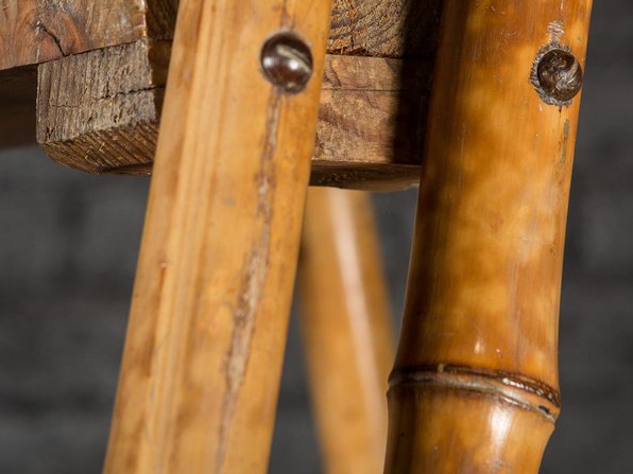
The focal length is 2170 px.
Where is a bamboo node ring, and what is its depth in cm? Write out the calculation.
Position in the image: (485, 384)
Opposite edges: (394, 371), (558, 399)
Size in the image = √((558 − 394)² + (399 − 371)²) = 166 px
Actual size ≈ 4.1 cm
Distance from the camera = focal length × actual size ÷ size in the image = 2170 × 4.1 ÷ 166 = 53.6 cm
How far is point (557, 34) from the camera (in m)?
0.546
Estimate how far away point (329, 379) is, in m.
0.791
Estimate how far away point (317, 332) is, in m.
0.796
